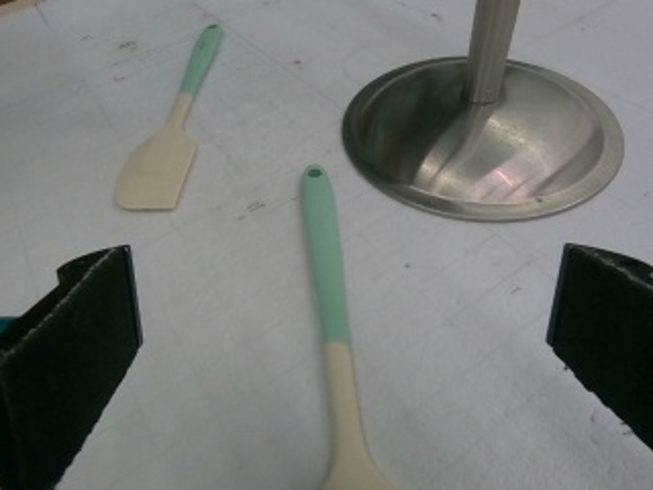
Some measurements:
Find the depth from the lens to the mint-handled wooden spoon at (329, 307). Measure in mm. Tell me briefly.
I'd say 182 millimetres.
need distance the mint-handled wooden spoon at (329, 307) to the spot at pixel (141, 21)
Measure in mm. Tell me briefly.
It comes to 355 millimetres.
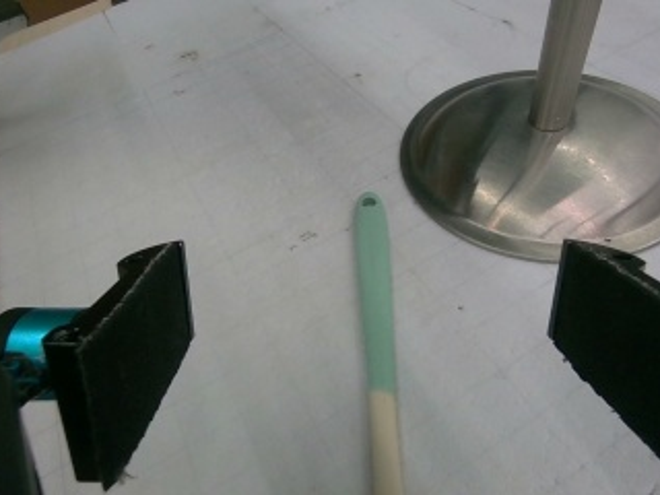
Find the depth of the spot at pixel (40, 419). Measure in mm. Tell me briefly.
I'd say 190 millimetres.
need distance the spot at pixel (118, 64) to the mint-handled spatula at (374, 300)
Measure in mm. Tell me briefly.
It comes to 336 millimetres.
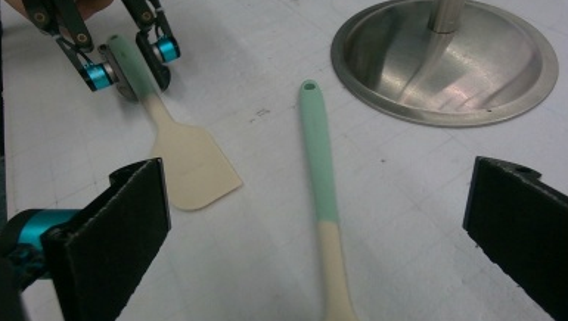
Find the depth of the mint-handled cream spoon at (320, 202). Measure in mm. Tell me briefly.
I'd say 163 millimetres.
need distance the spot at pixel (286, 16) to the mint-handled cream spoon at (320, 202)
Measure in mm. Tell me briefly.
It comes to 190 millimetres.
